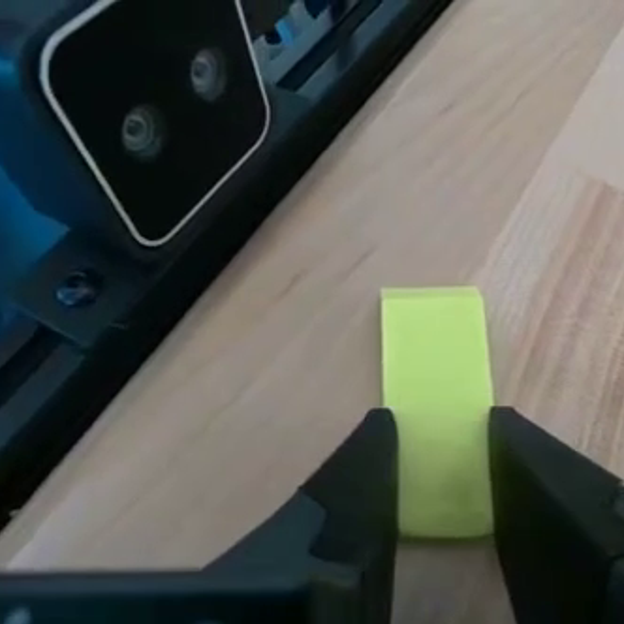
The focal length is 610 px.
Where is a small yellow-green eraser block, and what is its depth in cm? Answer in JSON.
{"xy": [438, 397], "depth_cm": 10.8}
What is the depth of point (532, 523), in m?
0.083
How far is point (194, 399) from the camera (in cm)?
11.1
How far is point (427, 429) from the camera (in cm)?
10.5
